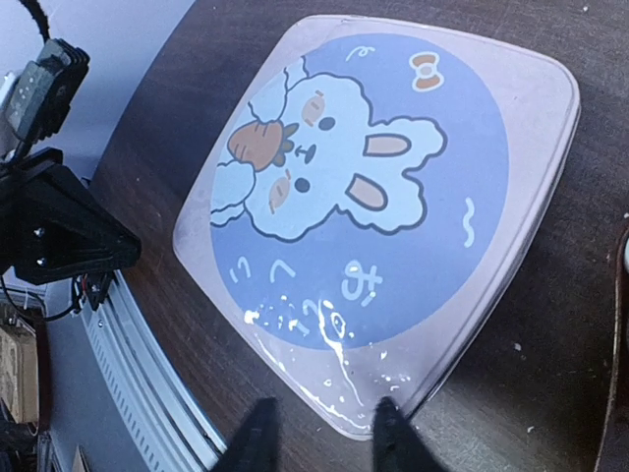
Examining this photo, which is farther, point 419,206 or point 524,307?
point 524,307

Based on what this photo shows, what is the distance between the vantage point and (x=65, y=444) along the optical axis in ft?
1.320

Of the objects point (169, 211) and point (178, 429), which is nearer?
point (178, 429)

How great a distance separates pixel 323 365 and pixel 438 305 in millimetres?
52

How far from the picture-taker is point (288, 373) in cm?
13.8

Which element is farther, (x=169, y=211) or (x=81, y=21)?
(x=81, y=21)

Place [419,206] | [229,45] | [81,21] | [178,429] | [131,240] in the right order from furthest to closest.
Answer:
[81,21], [229,45], [178,429], [131,240], [419,206]

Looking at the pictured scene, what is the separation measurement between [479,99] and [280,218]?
10.4 centimetres

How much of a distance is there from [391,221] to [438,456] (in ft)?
0.434

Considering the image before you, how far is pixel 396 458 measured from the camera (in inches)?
2.34

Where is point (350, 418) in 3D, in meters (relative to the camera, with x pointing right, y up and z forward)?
(0.012, -0.072, 0.116)

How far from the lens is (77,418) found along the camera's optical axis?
0.376 m

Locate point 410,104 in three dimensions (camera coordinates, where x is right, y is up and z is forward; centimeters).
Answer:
(3.9, 5.5, 13.2)

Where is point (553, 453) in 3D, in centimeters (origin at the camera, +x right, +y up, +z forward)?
(11.8, -11.1, 11.3)

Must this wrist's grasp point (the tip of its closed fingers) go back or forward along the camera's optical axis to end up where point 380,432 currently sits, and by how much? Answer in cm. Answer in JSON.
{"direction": "back", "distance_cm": 2.1}

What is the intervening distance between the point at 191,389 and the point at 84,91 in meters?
0.522

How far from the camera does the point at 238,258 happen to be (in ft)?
0.558

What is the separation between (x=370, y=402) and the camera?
11.4 cm

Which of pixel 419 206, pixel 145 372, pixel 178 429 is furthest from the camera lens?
pixel 145 372

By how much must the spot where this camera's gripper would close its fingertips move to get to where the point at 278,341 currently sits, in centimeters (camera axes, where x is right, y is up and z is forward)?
(-2.0, 0.6, 5.2)

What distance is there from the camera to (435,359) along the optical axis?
106 mm

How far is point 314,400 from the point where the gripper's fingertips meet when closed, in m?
0.039

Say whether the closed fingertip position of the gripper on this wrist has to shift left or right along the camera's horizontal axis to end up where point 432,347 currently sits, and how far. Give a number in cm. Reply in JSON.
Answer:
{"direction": "right", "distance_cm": 3.8}

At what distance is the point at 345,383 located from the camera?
0.397ft

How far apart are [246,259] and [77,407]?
1.581 feet

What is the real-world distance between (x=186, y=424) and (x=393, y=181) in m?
0.266

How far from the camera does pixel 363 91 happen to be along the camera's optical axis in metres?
0.147
